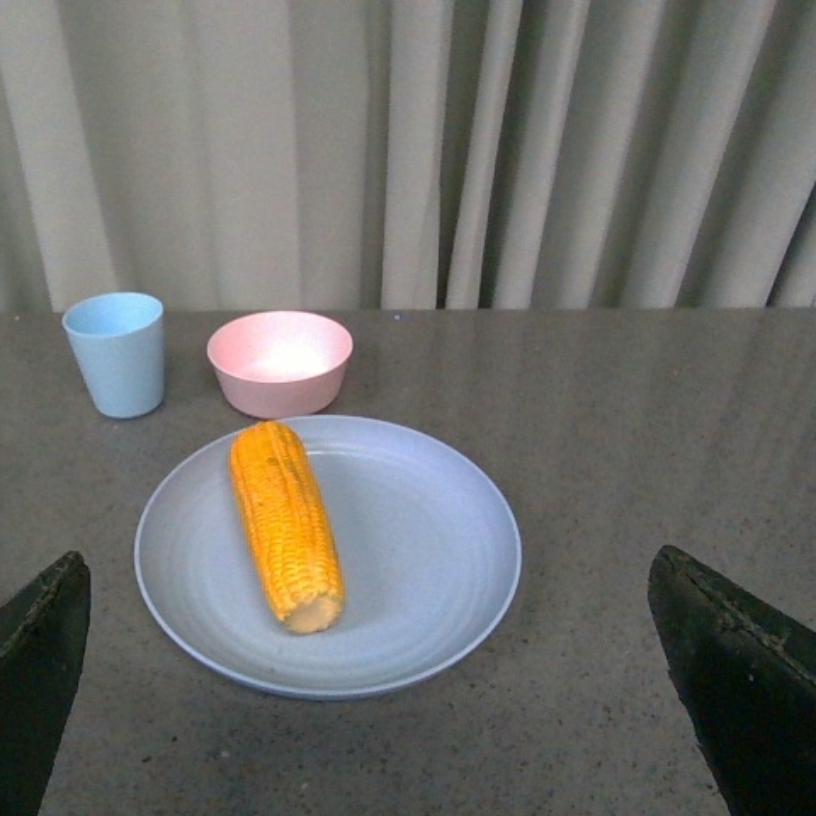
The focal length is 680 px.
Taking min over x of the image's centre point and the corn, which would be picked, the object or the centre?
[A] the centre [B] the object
B
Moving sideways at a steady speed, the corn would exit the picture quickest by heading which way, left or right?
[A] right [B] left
B
